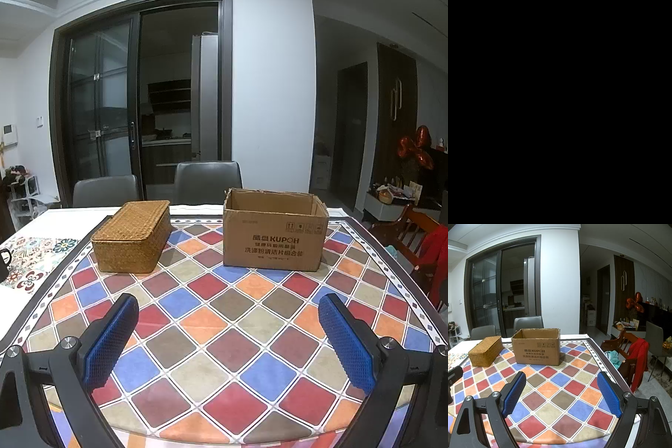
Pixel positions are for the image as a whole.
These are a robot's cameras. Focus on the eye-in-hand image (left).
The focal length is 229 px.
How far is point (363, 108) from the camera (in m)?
2.32
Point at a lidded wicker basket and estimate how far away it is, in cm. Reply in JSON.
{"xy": [133, 234], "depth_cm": 50.3}
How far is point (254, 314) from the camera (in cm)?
41.6
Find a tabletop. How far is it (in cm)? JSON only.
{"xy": [231, 335], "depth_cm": 37.0}
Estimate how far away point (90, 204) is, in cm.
97.7
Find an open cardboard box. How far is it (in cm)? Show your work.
Position in the image: (274, 229)
Edges: (223, 226), (326, 233)
Size in pixels = √((326 - 223)² + (233 - 226)²) = 103 px
Real size ≈ 23.0 cm
Distance = focal length × real size / size in pixels = 229 × 23.0 / 103 = 51.1 cm
